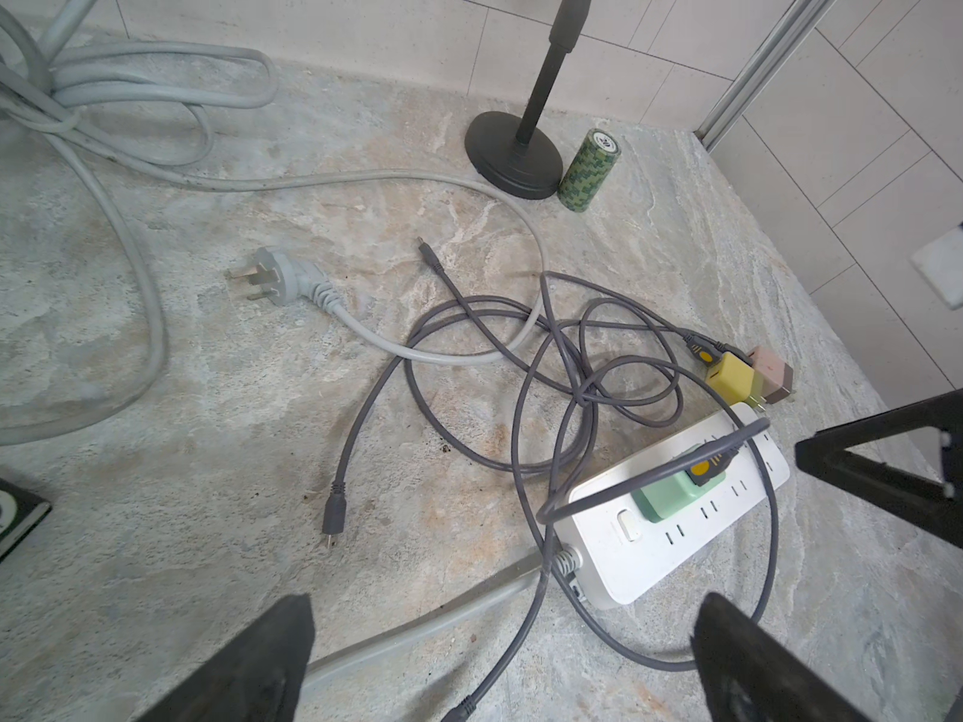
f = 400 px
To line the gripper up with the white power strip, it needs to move 8.1 centimetres right.
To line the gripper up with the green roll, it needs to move 9.4 centimetres right.
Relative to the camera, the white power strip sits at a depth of 25.6 centimetres.
